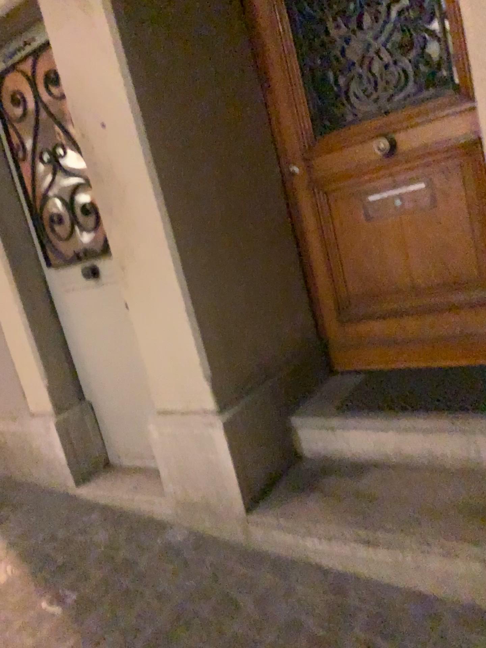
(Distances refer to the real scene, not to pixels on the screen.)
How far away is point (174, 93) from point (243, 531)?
1481 mm

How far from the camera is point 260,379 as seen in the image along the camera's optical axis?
2.02m

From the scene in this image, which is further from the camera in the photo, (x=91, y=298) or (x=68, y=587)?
(x=91, y=298)

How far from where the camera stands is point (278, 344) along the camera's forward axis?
2150 mm

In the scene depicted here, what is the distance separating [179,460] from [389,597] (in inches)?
31.6

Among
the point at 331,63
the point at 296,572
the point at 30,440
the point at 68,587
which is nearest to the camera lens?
the point at 296,572

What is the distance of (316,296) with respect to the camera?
7.80 feet

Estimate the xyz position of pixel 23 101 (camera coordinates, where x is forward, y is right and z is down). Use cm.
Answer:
(212, -86, -84)

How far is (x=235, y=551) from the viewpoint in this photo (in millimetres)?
1861

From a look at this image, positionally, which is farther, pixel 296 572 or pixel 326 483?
pixel 326 483

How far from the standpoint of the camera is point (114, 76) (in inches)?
64.5

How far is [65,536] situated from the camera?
2143 millimetres

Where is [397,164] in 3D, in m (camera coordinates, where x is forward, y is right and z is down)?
(2.05, 0.59, -0.58)

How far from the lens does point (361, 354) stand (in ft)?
7.66

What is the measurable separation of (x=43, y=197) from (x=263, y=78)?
1.02 metres

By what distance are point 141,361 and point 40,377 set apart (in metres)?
0.65

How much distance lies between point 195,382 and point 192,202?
1.96 feet

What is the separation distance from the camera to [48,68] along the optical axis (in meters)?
2.00

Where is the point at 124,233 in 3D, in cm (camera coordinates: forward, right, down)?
(180, -39, -28)

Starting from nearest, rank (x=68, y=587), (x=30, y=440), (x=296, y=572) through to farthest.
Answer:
(x=296, y=572) < (x=68, y=587) < (x=30, y=440)

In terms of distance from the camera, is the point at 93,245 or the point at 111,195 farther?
the point at 93,245

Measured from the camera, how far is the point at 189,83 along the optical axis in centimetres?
185

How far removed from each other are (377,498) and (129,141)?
4.54ft
